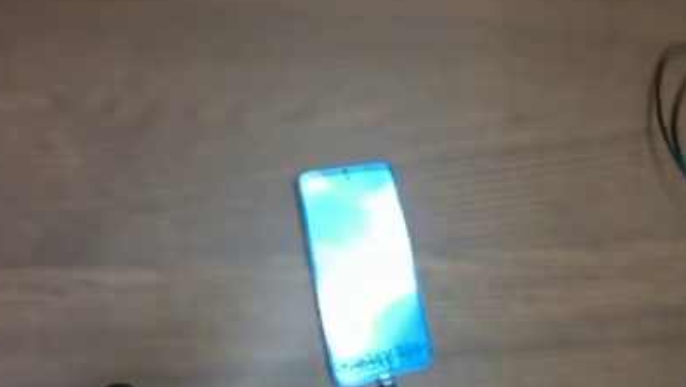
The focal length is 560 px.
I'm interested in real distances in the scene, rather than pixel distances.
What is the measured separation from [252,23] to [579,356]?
376 mm

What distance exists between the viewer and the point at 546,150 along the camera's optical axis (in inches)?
18.98

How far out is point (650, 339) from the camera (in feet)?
1.475

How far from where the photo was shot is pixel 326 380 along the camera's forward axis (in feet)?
1.306

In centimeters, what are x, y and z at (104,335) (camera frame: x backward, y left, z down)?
(-38.5, 15.3, 9.3)

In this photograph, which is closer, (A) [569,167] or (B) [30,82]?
(B) [30,82]

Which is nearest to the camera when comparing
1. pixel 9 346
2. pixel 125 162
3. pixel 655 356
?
pixel 9 346

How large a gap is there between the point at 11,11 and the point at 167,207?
177mm

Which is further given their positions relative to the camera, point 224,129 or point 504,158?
point 504,158

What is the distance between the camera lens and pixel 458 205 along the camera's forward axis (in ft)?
1.485

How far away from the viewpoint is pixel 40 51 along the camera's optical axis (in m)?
0.430

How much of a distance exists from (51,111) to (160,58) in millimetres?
82

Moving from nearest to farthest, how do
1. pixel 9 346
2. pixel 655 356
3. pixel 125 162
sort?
pixel 9 346 < pixel 125 162 < pixel 655 356

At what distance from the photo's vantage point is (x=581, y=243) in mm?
463

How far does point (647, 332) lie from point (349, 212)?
0.278 m

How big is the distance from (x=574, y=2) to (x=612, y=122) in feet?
0.415

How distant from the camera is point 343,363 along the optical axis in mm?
395

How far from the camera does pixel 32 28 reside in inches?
17.08

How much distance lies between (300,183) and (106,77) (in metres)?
0.157

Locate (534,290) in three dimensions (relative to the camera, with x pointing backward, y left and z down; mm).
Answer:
(-443, -157, 80)

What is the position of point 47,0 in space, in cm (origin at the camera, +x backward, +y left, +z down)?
(-44.1, 20.9, -13.8)

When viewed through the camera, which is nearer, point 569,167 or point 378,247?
point 378,247

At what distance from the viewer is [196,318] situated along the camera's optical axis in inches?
15.62
